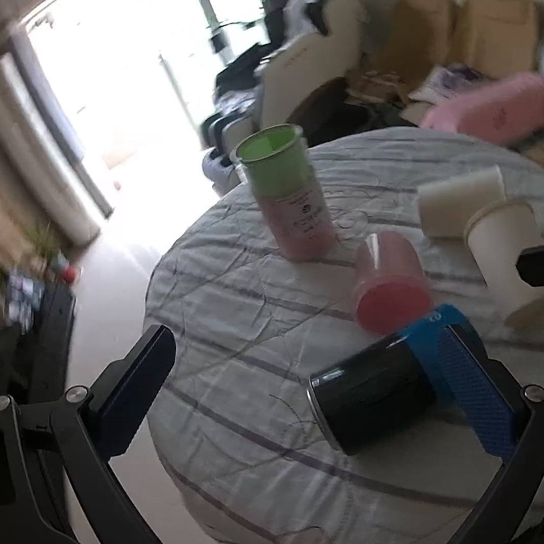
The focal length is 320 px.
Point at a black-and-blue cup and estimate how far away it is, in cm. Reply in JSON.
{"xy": [392, 391], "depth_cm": 16.1}
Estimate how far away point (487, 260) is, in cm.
22.1
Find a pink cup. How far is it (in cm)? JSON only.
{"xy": [389, 288], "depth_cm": 22.1}
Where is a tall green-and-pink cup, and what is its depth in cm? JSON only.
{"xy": [284, 195], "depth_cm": 28.4}
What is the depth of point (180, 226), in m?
1.87
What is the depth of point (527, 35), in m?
0.87
